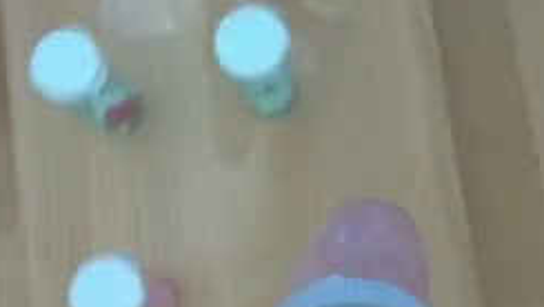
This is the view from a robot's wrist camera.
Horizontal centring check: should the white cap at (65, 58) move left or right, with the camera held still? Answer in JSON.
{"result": "right"}
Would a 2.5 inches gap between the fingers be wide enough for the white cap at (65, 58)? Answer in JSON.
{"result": true}
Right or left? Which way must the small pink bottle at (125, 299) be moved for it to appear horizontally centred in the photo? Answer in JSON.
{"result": "right"}
